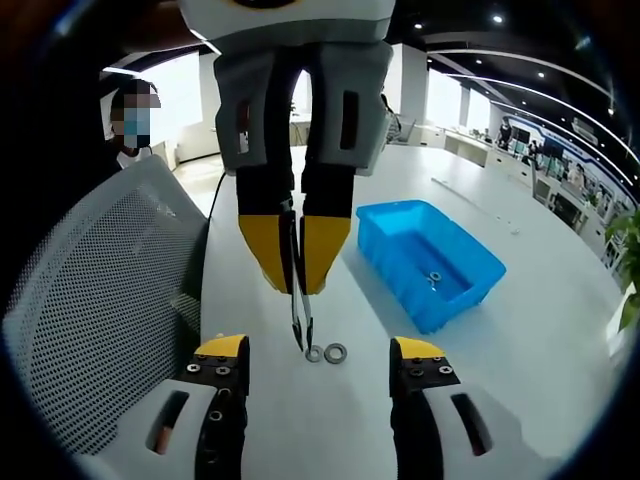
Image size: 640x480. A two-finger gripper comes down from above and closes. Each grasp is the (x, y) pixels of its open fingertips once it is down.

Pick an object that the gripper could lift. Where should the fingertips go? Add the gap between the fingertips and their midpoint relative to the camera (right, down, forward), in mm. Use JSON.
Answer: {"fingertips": [[290, 312], [314, 337]], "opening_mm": 26, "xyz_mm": [-13, 54, 137]}

